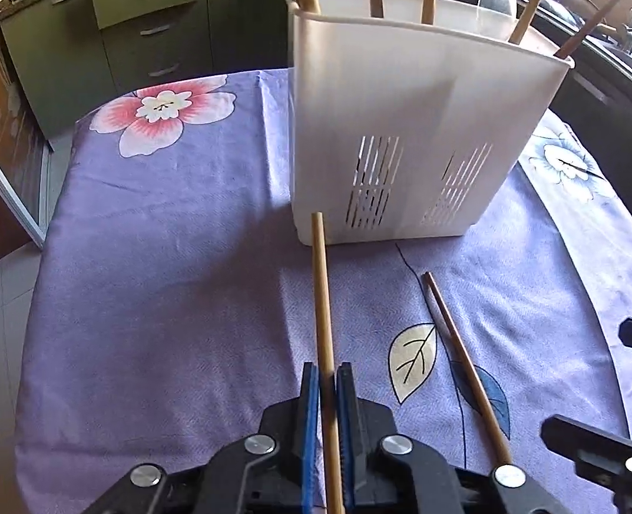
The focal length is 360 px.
Give the range difference of pixel column 95, row 86 relative to pixel column 521, row 22.
44.1 inches
Looking at this photo, would you say pixel column 389, row 207 is nearer to the camera than pixel column 488, row 157? (yes/no)
no
Pixel column 489, row 78 is how far from the camera?
5.6 inches
I need to know: is pixel column 537, row 299 over 20 inches from the camera? (yes/no)
no
In three-dimensional space, how far apart are pixel column 95, row 86 and pixel column 541, row 361?
70.1 inches
Estimate the real-world distance between pixel column 489, row 78 and pixel column 389, row 207.
4.0 inches
What is the distance between pixel column 521, row 22 and pixel column 488, row 157, measured point to point?
3.6 inches
